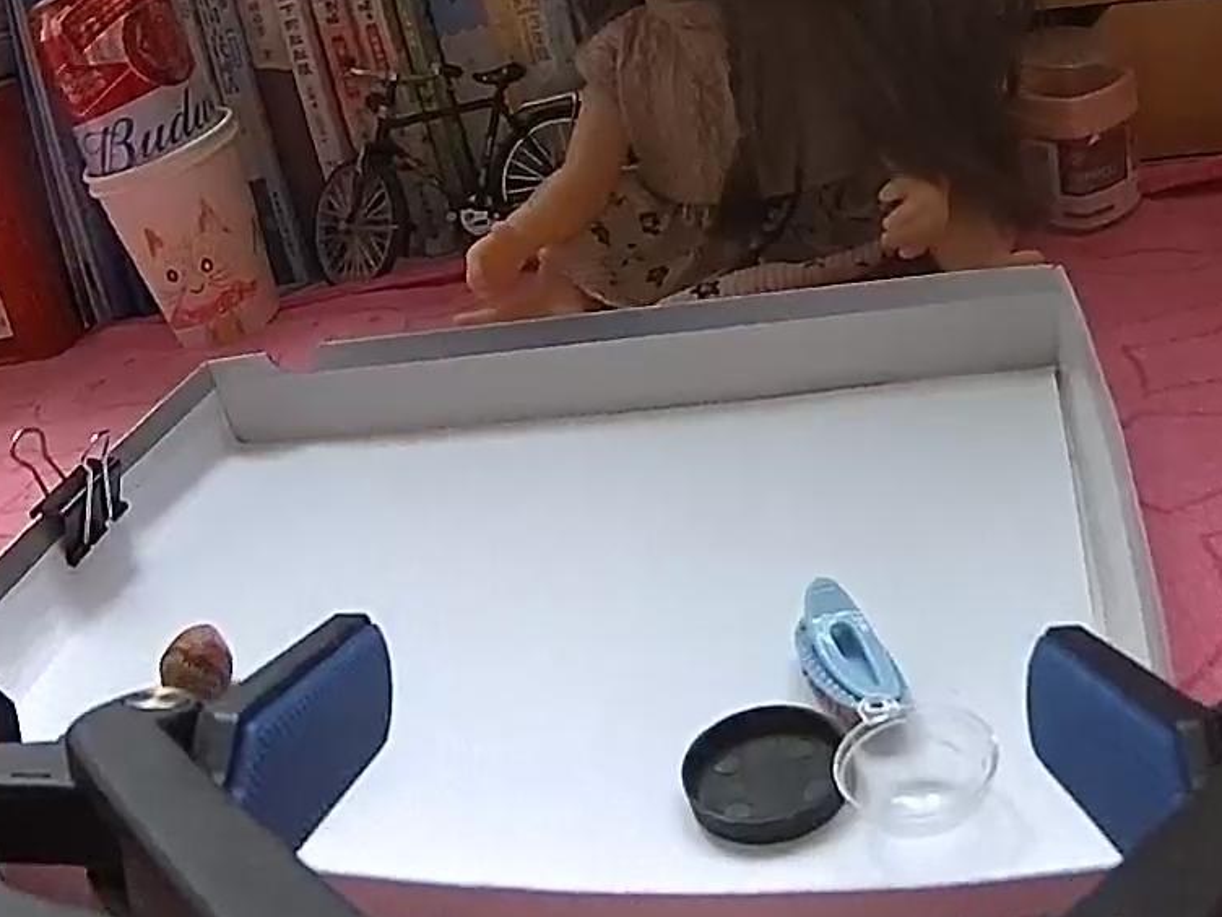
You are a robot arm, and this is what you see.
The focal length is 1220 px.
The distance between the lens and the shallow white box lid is twenty-six centimetres.
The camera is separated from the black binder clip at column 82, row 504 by thirty-four centimetres.
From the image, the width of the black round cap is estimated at three centimetres.
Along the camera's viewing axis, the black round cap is twenty-three centimetres out.
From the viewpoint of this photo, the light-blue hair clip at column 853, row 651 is twenty-six centimetres away.
